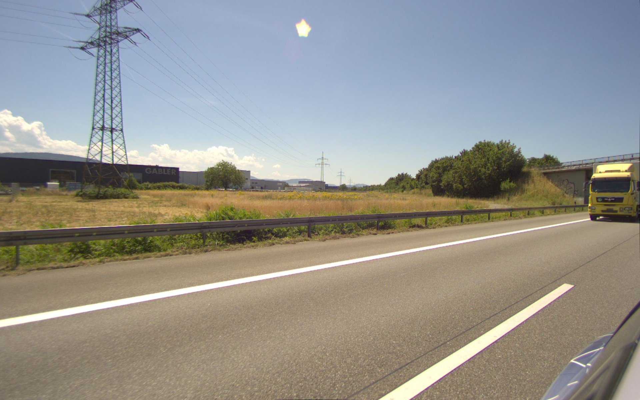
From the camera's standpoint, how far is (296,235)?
1217 cm

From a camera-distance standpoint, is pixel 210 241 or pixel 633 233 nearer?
pixel 210 241

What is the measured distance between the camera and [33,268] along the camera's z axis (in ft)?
21.8

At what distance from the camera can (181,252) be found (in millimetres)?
8515

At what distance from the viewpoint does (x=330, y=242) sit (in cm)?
1068

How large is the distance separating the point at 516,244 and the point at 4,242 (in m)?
12.9

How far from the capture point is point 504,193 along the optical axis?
204 ft

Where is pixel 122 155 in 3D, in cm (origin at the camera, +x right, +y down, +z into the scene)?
(-3111, -634, 5320)

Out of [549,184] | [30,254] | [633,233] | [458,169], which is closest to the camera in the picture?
[30,254]

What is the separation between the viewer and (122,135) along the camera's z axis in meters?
53.2

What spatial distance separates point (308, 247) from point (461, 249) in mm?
4305

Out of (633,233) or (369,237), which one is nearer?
(369,237)

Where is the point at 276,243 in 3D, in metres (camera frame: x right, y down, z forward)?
(-1.22, 1.42, 10.37)

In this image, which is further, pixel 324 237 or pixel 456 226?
pixel 456 226

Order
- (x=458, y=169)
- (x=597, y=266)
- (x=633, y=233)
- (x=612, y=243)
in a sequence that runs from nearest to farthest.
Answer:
(x=597, y=266) → (x=612, y=243) → (x=633, y=233) → (x=458, y=169)

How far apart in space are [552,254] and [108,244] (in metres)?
12.5

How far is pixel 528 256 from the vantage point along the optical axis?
8107 mm

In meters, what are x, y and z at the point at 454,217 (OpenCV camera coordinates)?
(9.36, 1.40, 22.25)

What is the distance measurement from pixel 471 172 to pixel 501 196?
678cm

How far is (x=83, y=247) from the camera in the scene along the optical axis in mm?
9634

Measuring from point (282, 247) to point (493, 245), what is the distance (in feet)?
21.0

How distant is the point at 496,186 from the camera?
210ft

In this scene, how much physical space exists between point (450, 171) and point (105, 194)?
216 feet
